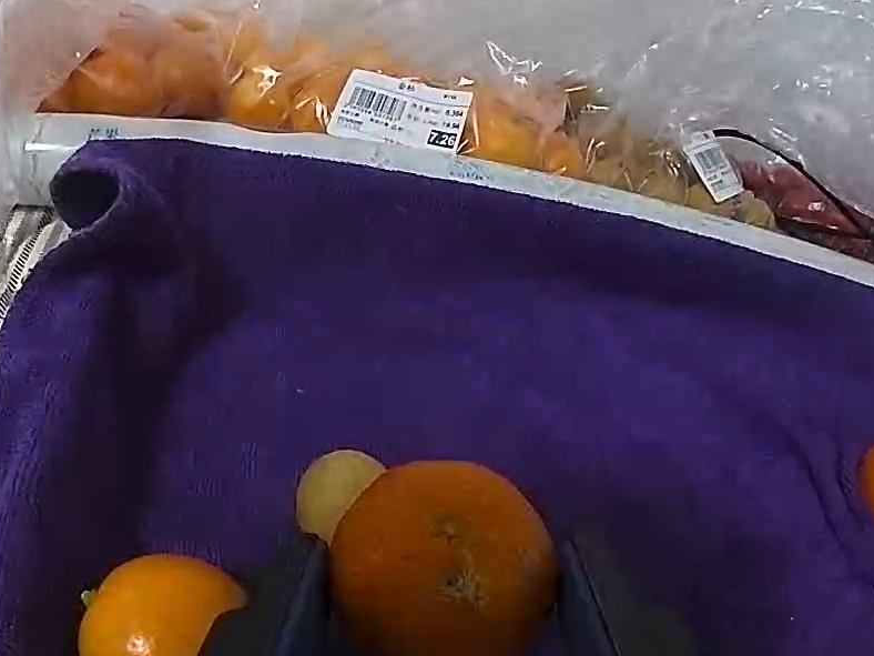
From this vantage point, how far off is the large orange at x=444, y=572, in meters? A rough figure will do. 0.10 m
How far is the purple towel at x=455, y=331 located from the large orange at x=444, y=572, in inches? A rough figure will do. 5 in
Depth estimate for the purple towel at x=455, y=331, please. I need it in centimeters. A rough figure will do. 22 cm
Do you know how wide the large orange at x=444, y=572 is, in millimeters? 38 mm
